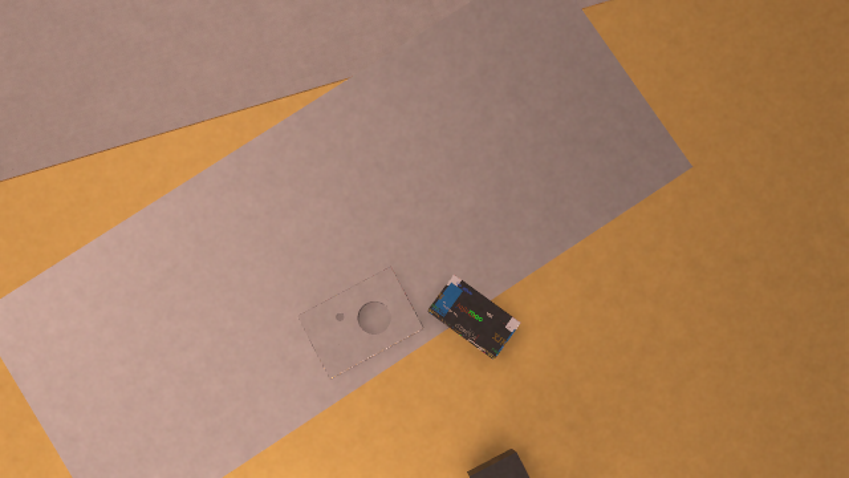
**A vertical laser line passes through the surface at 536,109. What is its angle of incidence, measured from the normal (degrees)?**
0°

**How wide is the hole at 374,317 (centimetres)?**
3.1 centimetres

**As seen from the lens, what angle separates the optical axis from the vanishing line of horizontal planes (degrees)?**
82°

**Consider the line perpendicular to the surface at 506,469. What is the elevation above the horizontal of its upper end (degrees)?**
90°

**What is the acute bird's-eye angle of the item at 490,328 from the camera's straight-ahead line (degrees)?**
54°

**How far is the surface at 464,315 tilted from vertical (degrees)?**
90°

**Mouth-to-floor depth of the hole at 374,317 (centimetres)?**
1.3 centimetres

